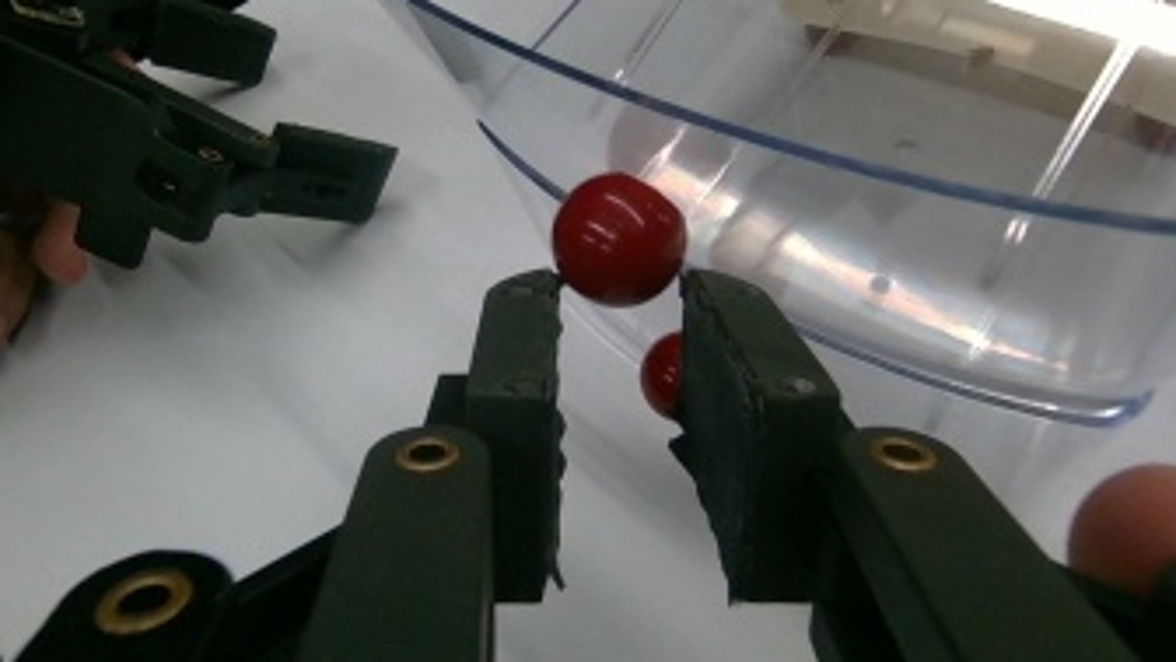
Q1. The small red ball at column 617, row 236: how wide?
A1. 1.8 cm

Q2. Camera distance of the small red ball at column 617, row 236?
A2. 10.0 cm

